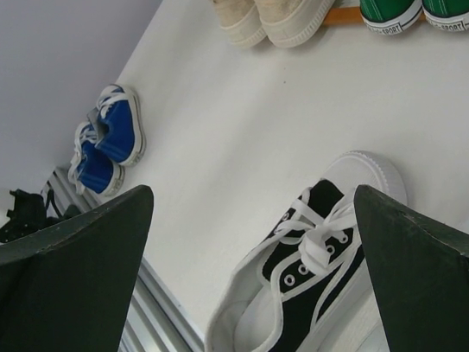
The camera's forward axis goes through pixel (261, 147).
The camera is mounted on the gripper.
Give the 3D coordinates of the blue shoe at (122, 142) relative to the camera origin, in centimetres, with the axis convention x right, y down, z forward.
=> [-25.7, -0.9, 62.3]
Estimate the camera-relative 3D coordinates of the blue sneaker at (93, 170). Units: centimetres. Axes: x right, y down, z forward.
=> [-31.0, 4.3, 62.2]
